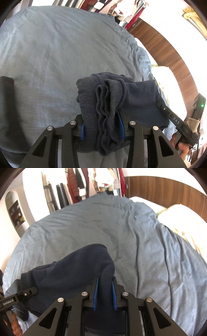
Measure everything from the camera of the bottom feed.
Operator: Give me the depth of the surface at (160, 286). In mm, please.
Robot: Roughly 188 mm.
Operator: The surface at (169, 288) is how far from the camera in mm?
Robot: Roughly 176 mm.
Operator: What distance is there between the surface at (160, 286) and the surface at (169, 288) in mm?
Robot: Roughly 35 mm.
